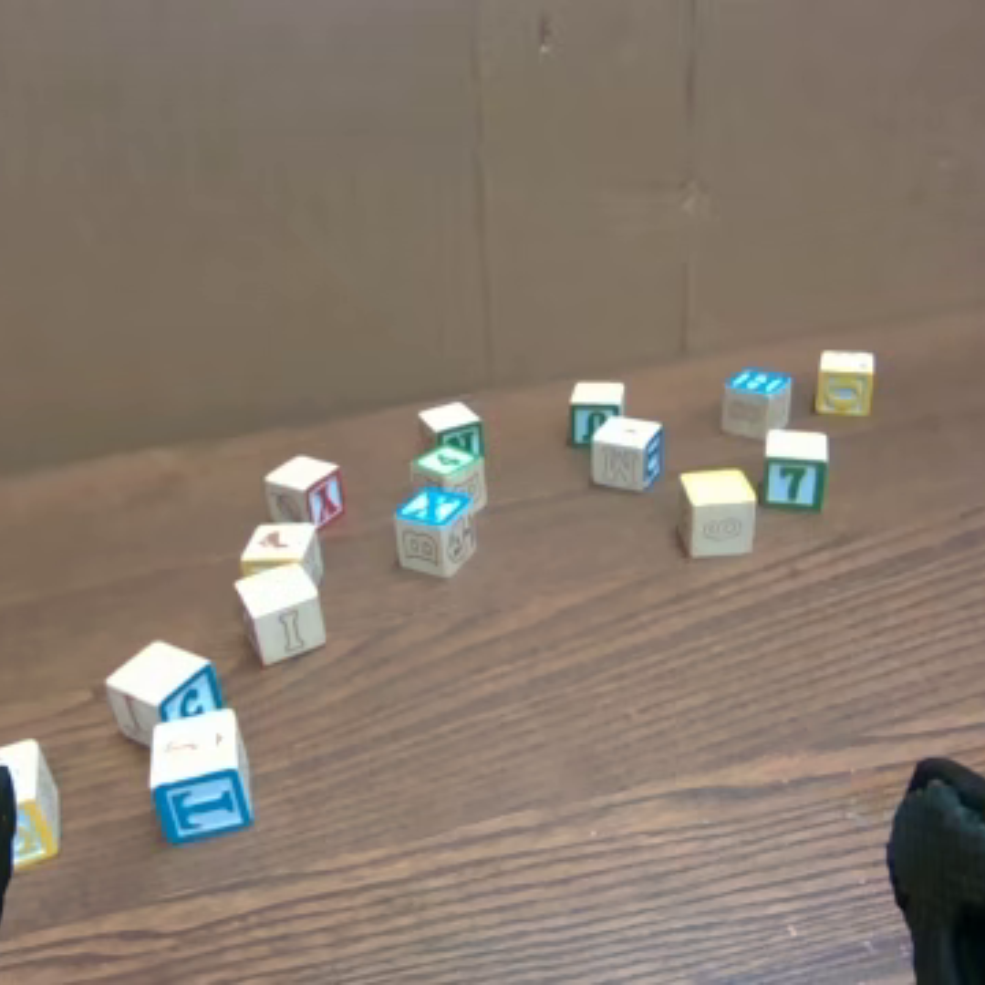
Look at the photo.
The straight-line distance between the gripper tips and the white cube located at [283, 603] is 295 mm.
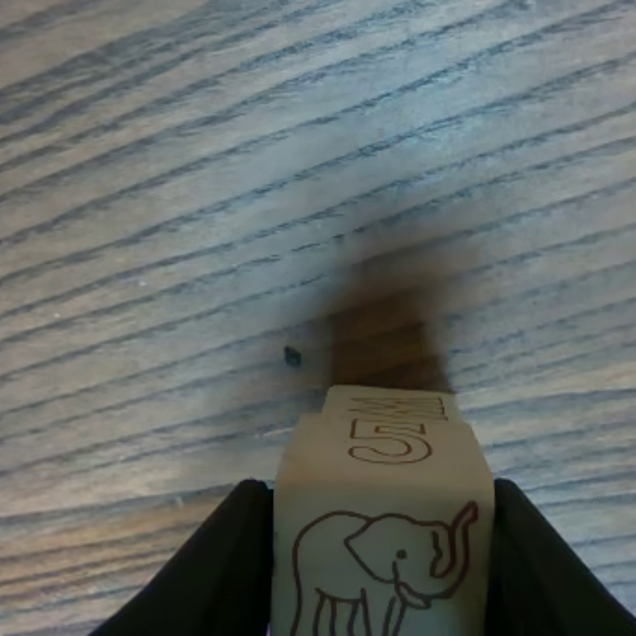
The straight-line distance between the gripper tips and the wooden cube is 12 mm.
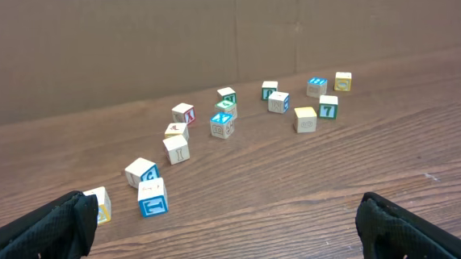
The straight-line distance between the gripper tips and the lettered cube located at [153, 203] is 231 mm.
